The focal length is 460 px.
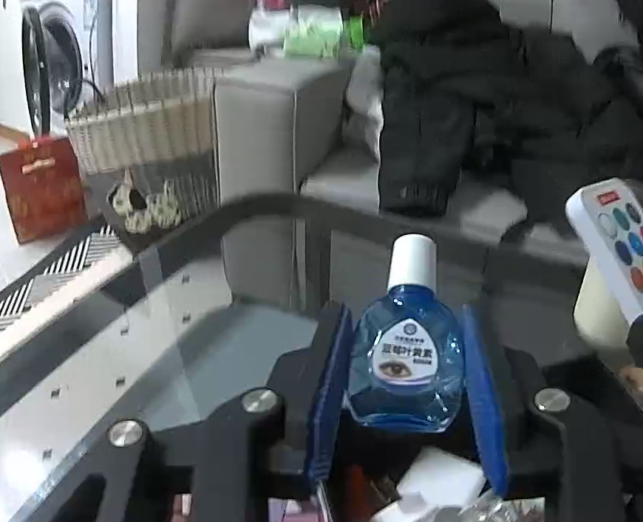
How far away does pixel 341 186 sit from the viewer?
0.777m

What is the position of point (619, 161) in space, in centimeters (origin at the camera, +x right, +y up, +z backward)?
(48.9, 15.5, -61.9)

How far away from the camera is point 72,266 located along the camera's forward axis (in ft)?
3.603

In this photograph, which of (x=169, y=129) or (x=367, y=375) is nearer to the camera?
(x=367, y=375)

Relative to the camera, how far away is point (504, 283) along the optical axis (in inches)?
16.85

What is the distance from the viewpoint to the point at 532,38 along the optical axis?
2.695 ft

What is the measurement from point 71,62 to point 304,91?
100.8cm

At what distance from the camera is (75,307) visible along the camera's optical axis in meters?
0.369

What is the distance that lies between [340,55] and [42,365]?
2.570ft

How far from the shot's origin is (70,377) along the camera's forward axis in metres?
0.309

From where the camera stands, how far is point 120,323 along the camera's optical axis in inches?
14.31

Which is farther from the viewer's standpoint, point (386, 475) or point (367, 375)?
point (386, 475)

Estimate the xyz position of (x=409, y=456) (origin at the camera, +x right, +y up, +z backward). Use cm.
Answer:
(4.4, -11.1, -23.5)

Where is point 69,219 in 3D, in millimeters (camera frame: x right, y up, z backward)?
(-792, 98, -1253)

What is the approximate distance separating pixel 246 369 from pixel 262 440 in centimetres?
25.5

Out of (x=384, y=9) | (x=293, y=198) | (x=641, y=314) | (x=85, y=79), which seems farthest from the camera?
(x=85, y=79)

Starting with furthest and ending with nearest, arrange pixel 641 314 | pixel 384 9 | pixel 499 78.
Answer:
pixel 384 9
pixel 499 78
pixel 641 314

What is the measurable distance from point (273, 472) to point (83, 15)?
148.9 cm

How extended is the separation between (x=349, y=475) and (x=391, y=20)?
98.4 centimetres

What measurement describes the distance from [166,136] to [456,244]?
2.452 ft

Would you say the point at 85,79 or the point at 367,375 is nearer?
the point at 367,375

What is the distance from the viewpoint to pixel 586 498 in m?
0.053

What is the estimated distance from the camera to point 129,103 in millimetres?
1142
